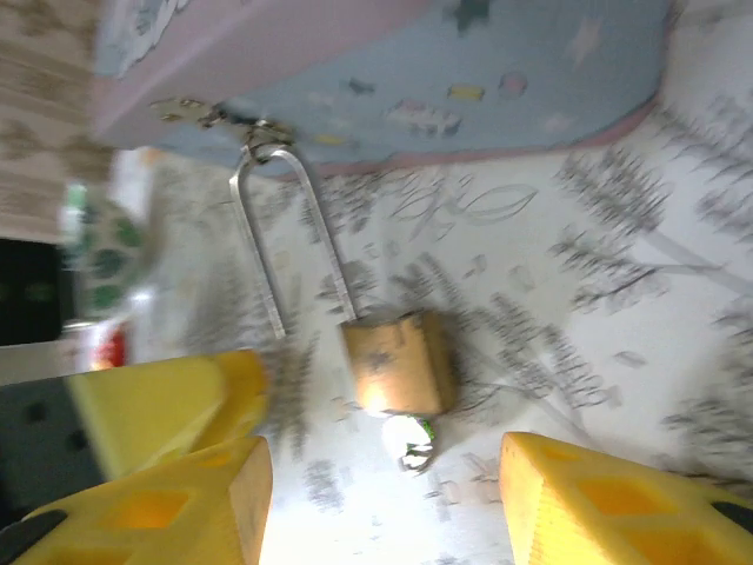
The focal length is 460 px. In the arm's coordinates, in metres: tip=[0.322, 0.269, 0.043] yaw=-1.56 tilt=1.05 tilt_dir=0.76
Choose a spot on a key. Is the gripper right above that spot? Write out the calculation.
Key: at (406, 441)
Going straight down, the gripper lands at: (479, 445)
Offset right in the picture ≈ -0.024 m
Offset up in the picture ≈ -0.001 m
Picture right, in the arm's axes = (cos(yaw), sin(yaw)) = (cos(-1.56), sin(-1.56)) = (0.011, -1.000)
Picture up, in the arm's axes = (-sin(yaw), cos(yaw)) = (1.000, 0.011)
Move = offset right × picture right + offset up × picture up = -0.024 × (0.011, -1.000) + (-0.001) × (1.000, 0.011) = (-0.001, 0.024) m
Target = tip + move = (0.322, 0.269) + (-0.001, 0.024) = (0.321, 0.293) m
Length of the move = √((-0.001)² + 0.024²) = 0.024 m
Lined up (within 0.02 m)? 0.024 ≥ 0.02, so no
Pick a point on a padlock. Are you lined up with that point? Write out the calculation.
Padlock: at (398, 361)
Going straight down, the gripper lands at: (479, 445)
Offset right in the picture ≈ -0.010 m
Offset up in the picture ≈ 0.020 m
Picture right, in the arm's axes = (cos(yaw), sin(yaw)) = (cos(-1.56), sin(-1.56)) = (0.011, -1.000)
Picture up, in the arm's axes = (-sin(yaw), cos(yaw)) = (1.000, 0.011)
Move = offset right × picture right + offset up × picture up = -0.010 × (0.011, -1.000) + 0.020 × (1.000, 0.011) = (0.020, 0.010) m
Target = tip + move = (0.322, 0.269) + (0.020, 0.010) = (0.342, 0.279) m
Length of the move = √(0.020² + 0.010²) = 0.022 m
Lined up (within 0.02 m)? 0.022 ≥ 0.02, so no
